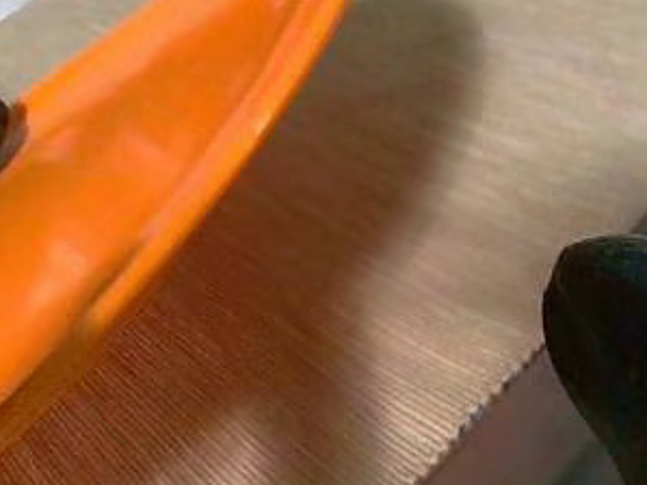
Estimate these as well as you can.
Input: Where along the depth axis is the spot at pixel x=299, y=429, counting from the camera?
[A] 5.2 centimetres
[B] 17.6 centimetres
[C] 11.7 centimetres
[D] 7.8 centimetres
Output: B
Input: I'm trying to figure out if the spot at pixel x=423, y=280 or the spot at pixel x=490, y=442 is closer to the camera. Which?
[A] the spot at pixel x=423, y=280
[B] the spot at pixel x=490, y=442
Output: B
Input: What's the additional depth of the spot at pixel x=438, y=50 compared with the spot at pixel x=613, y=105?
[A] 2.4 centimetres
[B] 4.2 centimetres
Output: B
